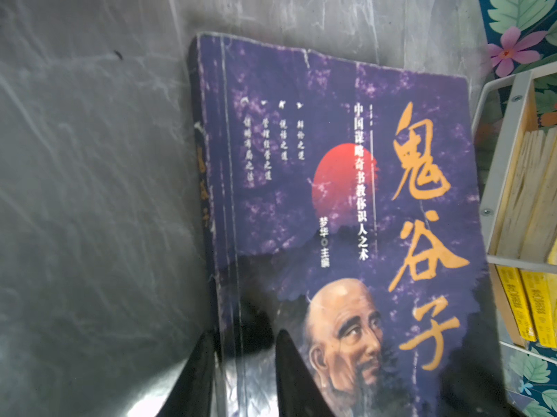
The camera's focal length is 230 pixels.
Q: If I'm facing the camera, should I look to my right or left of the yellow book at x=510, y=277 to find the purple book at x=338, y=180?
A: Right
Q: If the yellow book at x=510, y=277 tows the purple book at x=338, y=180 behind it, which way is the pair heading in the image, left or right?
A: Right
